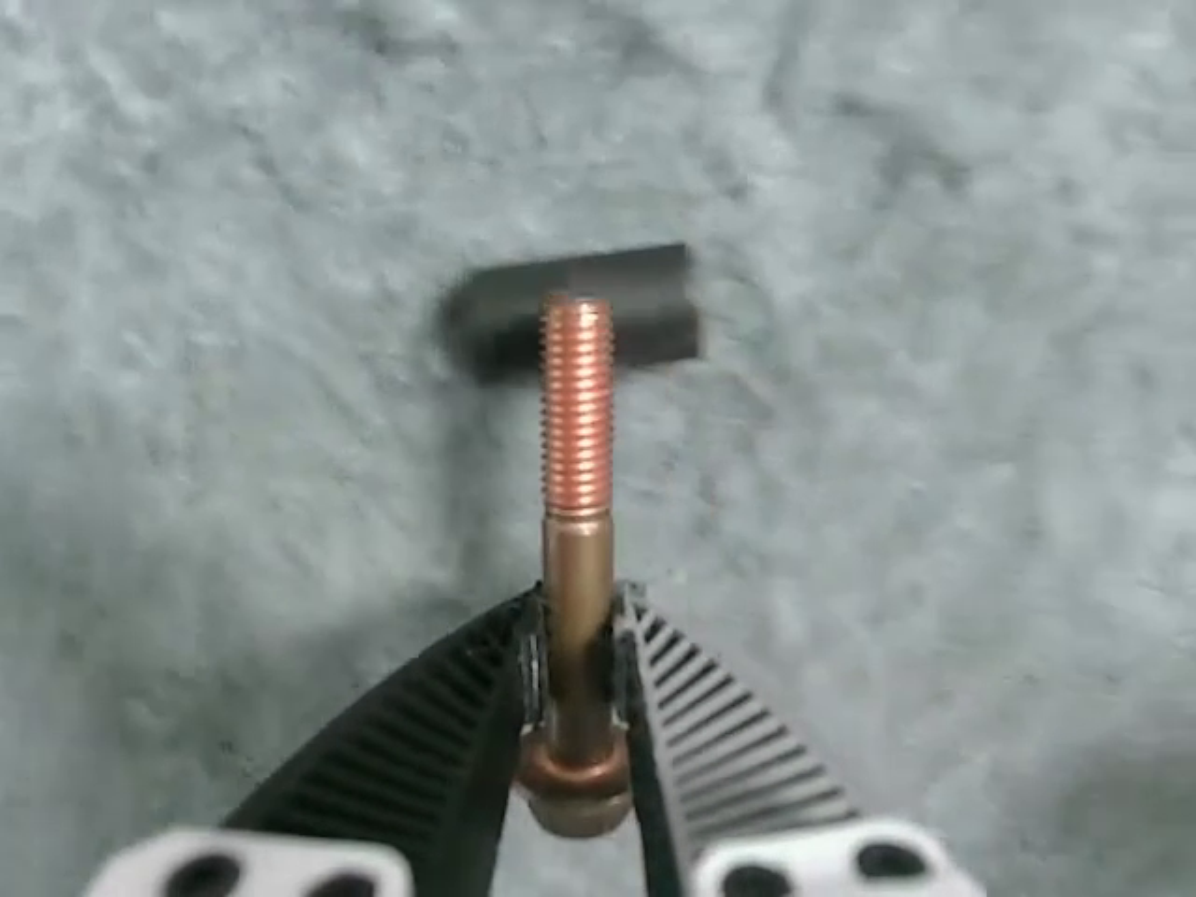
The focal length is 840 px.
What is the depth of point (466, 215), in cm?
13.4
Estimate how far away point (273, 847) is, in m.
0.071
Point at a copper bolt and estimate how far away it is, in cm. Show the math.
Position in the image: (574, 761)
Edges: (575, 298), (575, 836)
Span in the image = 836 - 298 = 538 px
Actual span: about 7.8 cm
Distance from the camera = focal length * actual span / span in the image = 840 * 7.8 / 538 = 12.2 cm
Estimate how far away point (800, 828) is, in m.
0.077
